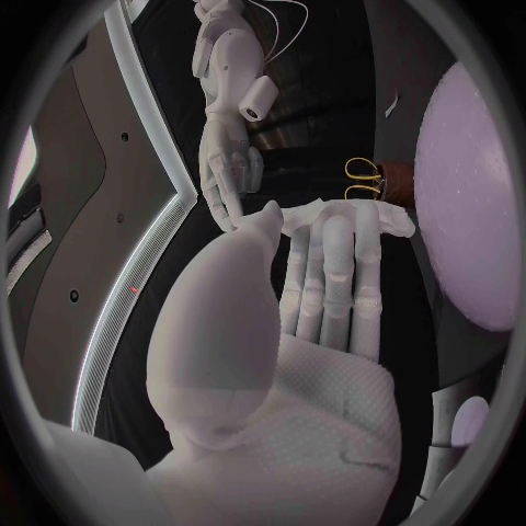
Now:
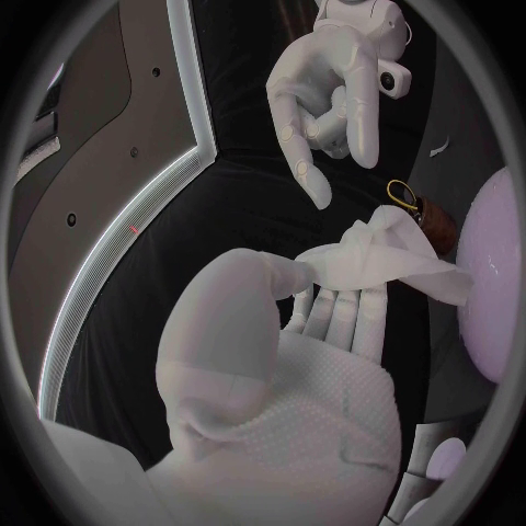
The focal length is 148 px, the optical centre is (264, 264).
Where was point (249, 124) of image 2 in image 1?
hidden
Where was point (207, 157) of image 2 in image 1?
[189, 200]
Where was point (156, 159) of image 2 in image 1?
[142, 217]
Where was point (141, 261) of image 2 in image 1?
[147, 316]
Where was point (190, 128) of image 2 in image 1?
[167, 179]
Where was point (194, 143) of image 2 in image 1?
[174, 191]
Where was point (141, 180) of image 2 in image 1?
[132, 241]
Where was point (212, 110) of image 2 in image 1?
[184, 154]
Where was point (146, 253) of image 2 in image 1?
[149, 308]
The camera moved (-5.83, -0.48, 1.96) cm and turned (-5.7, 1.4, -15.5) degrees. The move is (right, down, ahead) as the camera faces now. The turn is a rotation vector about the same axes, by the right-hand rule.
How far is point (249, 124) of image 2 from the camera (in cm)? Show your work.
In image 1: hidden, so can't triangulate
Depth ≈ 110.6 cm
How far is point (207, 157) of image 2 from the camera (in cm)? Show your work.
In image 1: (189, 200)
Lens distortion: too large to triangulate
Depth ≈ 134.5 cm
